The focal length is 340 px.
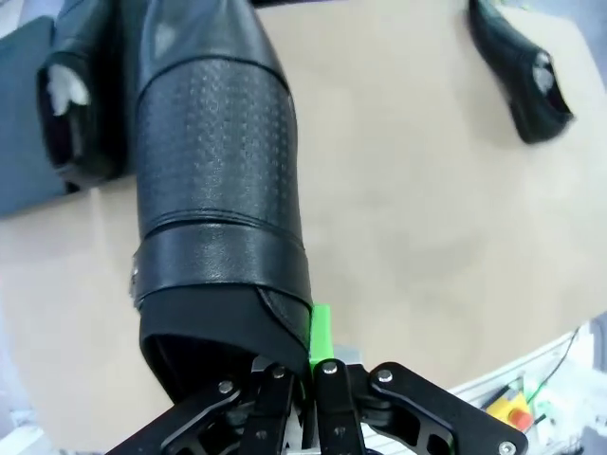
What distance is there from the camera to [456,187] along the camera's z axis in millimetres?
447

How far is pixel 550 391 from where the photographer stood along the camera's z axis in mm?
549

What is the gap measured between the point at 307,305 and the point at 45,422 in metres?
0.574

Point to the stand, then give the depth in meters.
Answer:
[21,142], 0.321 meters

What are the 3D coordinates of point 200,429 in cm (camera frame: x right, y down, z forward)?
(-3.0, 5.6, 8.4)

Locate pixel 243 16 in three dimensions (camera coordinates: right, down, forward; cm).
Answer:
(-2.7, -9.4, 12.6)

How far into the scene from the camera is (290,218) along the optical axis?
0.408 ft

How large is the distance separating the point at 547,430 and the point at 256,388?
2.743 feet

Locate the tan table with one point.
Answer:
[408, 209]

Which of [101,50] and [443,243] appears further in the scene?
[443,243]

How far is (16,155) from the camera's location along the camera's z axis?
0.324 m

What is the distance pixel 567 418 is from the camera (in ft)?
1.592

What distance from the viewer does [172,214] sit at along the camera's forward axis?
0.108 metres

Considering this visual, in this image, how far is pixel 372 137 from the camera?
1.438 ft

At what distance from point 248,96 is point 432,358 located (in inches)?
17.16

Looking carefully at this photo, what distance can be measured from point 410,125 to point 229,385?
43.1cm

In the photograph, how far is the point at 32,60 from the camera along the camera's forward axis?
29.6 centimetres

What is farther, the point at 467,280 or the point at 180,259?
the point at 467,280

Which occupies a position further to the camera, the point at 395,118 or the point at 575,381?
the point at 575,381
